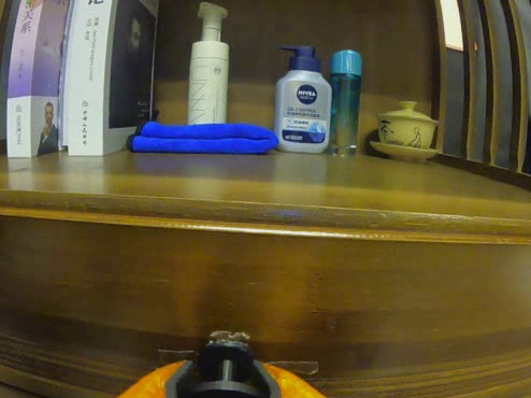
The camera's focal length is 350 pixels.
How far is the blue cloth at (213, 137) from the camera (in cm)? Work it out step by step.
True size ≈ 13.5 cm
Opposite edges: (132, 136), (277, 139)
Size in the image = √((277 - 132)² + (139 - 136)²) = 145 px
Depth = focal length · true size / size in the image = 350 · 13.5 / 145 = 32.6 cm
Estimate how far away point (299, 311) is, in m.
0.136
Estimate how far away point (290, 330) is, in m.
0.139
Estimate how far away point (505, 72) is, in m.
0.249
